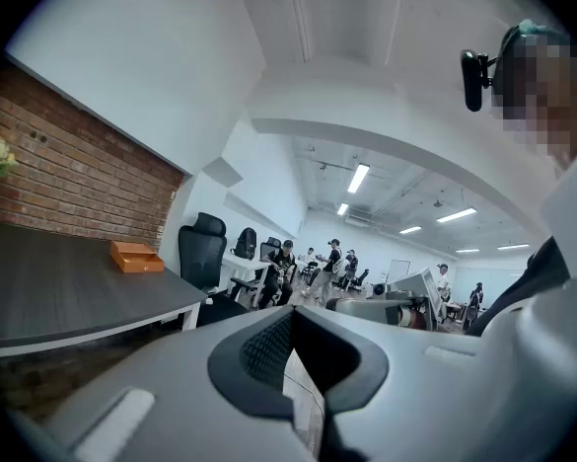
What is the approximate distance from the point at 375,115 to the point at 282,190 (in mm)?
2314

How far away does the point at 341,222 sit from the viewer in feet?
17.31

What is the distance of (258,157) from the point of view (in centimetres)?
192.7

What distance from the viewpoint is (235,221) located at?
2.17 m

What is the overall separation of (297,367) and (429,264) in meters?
6.24

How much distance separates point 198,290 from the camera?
2.270 feet

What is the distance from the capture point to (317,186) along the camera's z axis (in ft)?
14.68

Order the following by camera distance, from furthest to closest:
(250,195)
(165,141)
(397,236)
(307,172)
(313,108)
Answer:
(397,236) → (307,172) → (250,195) → (313,108) → (165,141)

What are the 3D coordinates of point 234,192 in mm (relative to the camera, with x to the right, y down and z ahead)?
(-626, -442, 1648)

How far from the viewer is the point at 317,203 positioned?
533.4 centimetres

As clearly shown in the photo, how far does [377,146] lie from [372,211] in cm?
446.9

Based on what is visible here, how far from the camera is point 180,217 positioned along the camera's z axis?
3.443ft

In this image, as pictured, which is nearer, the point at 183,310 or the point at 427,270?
the point at 427,270

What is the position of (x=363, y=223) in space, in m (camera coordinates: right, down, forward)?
(2.678, -0.280, 4.985)

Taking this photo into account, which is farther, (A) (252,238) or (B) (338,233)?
(B) (338,233)

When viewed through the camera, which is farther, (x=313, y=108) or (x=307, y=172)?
(x=307, y=172)

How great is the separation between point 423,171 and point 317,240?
3816 mm

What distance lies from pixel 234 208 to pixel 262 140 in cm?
104.1

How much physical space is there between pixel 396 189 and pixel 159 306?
448.8cm

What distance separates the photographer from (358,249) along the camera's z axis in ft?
16.53

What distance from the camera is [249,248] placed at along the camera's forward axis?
2.02 meters

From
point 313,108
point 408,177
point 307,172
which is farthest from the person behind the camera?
point 307,172

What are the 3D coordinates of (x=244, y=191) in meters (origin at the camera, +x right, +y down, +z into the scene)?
(-0.565, -0.512, 1.834)
